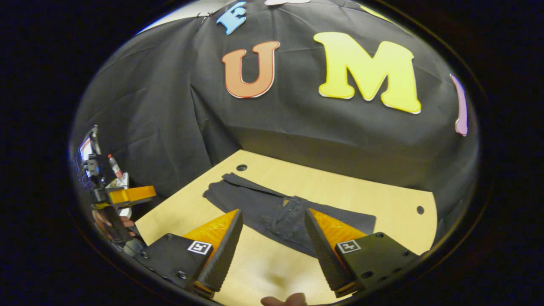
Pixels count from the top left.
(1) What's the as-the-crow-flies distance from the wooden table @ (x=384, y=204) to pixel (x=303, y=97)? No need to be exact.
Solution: It's about 0.54 m.
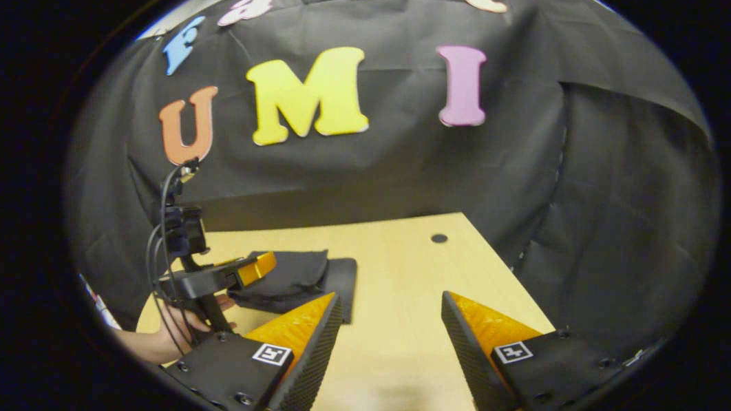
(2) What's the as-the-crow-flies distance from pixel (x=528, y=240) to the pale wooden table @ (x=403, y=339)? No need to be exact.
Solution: It's about 0.82 m.
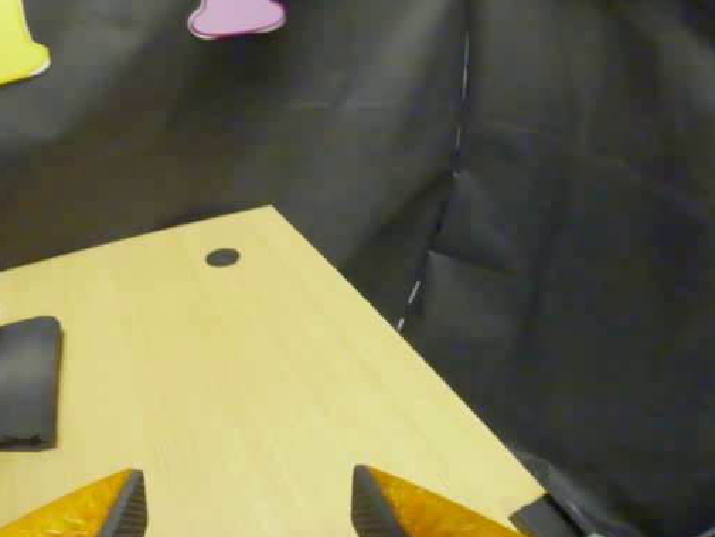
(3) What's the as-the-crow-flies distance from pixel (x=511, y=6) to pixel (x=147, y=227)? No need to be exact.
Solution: It's about 0.79 m.
